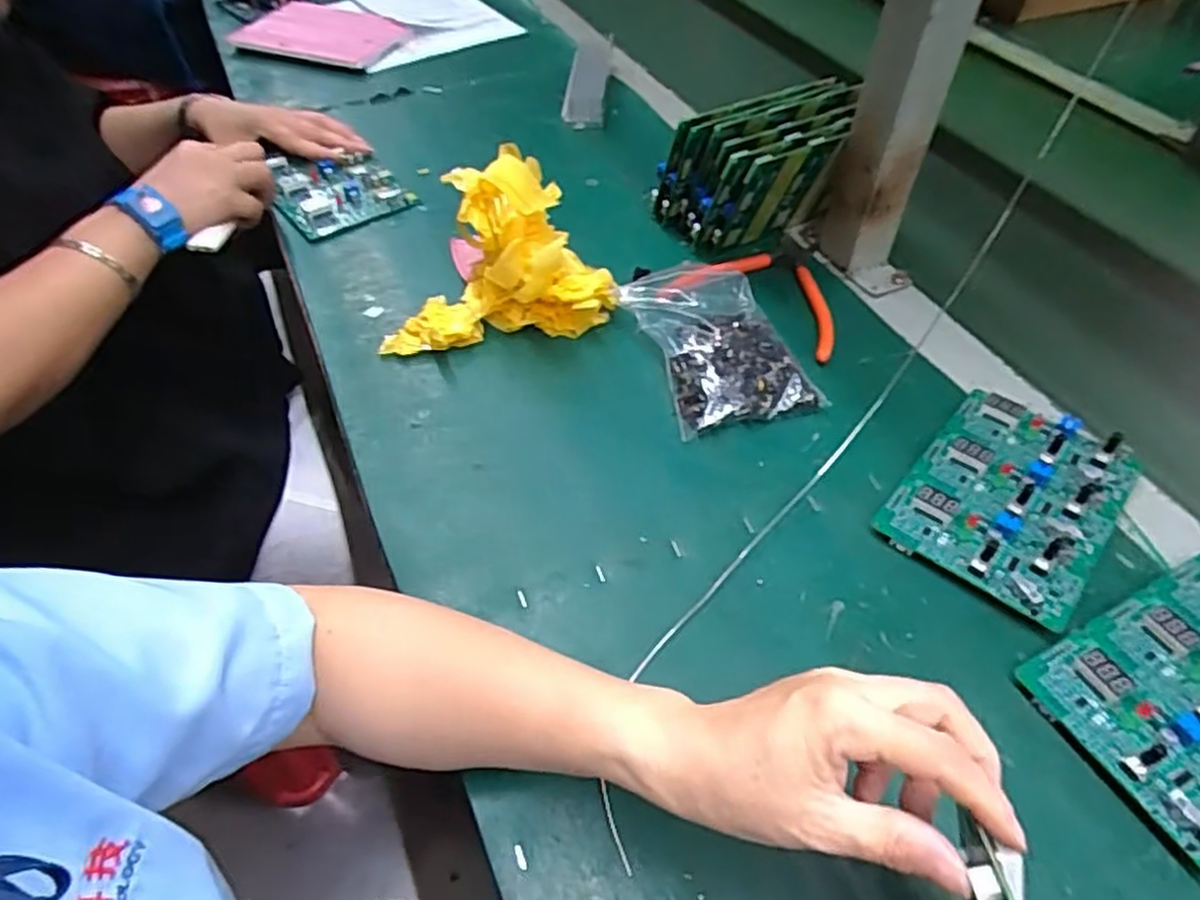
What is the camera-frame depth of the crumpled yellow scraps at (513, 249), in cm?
52.3
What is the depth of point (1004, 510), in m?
0.427
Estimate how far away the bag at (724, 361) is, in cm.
52.2
